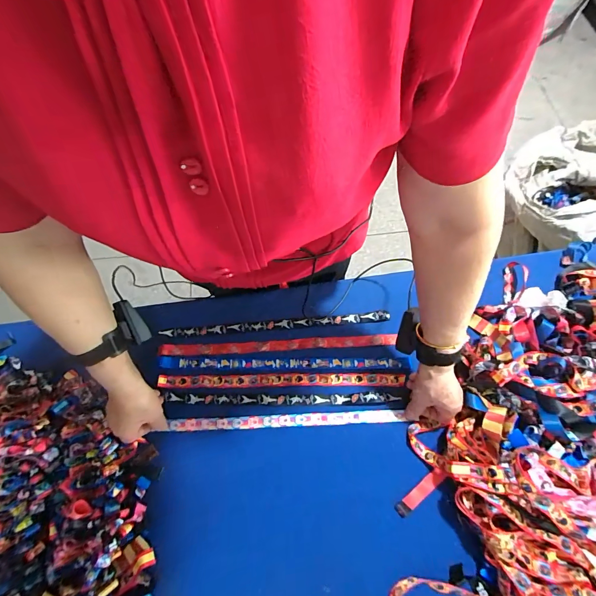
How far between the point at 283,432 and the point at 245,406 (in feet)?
0.538

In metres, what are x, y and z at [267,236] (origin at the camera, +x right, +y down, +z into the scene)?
(-0.022, -0.045, 0.234)

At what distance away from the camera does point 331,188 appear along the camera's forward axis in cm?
20.3

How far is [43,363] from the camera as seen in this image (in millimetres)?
599

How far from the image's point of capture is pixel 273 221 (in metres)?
0.218

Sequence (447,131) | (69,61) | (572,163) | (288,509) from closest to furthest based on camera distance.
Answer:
(69,61)
(447,131)
(288,509)
(572,163)

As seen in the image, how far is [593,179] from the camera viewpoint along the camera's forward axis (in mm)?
1358

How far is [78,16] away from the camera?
0.134 metres

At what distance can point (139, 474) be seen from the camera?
1.721 ft

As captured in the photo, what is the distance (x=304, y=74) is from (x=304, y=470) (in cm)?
67.8

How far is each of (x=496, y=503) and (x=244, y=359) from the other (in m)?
0.442

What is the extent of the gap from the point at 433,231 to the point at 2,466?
74.3 cm

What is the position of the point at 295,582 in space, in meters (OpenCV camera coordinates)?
(-0.003, 0.486, 0.541)

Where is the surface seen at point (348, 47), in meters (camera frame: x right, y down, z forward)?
(0.025, -0.125, 0.158)

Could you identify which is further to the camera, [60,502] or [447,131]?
[60,502]

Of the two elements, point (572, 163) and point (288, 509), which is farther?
point (572, 163)

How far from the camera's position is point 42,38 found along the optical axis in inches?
5.54

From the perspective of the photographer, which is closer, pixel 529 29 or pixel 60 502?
pixel 529 29

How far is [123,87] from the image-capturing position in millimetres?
154

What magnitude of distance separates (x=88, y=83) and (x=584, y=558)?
711 millimetres

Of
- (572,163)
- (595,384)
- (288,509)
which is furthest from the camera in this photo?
(572,163)

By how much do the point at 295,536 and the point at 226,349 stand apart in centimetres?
36.6

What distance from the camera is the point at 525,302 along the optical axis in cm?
60.9
